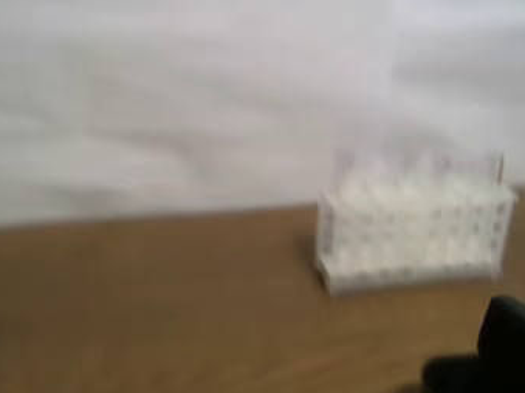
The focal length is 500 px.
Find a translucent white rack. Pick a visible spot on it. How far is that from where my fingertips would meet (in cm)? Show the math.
Where the fingertips would meet: pixel (234, 328), depth ≈ 9.7 cm
Translucent white rack: pixel (409, 229), depth ≈ 46.0 cm
Ahead = object depth - fingertip depth = 46.0 - 9.7 = 36.3 cm
Right of the fingertips ≈ 16.1 cm
Down from the fingertips ≈ 4.3 cm
Distance = √(ahead² + right² + down²) = √(36.3² + 16.1² + 4.3²) = 39.9 cm
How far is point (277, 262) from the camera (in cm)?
51.5
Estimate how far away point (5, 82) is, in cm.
54.1
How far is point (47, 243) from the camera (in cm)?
54.8
